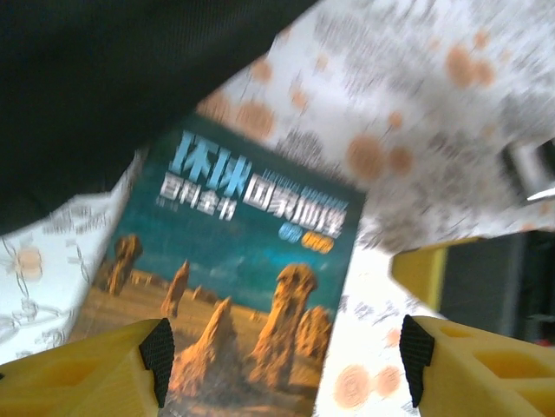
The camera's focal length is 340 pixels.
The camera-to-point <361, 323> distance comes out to 11 inches.
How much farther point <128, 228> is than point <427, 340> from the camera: 5 inches.
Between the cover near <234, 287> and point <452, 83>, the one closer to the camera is the cover near <234, 287>.
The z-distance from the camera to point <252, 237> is 9 inches.
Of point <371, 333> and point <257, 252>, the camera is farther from point <371, 333>.
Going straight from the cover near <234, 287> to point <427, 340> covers 7 inches.
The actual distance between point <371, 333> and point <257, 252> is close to 5 inches.
